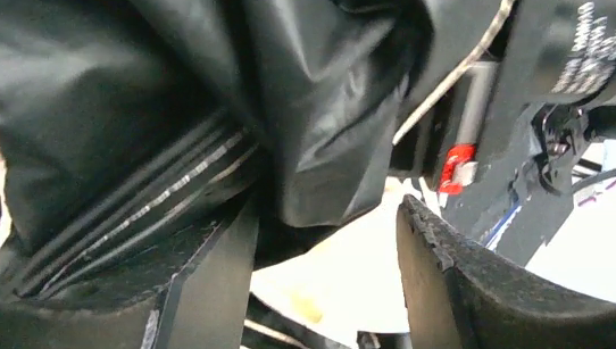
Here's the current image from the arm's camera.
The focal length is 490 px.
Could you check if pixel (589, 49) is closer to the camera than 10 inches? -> Yes
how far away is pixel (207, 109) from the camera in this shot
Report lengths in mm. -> 107 millimetres
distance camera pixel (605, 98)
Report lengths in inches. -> 6.3 inches
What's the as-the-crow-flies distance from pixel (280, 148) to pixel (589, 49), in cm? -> 10.7 centimetres
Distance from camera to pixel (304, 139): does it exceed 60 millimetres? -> Yes
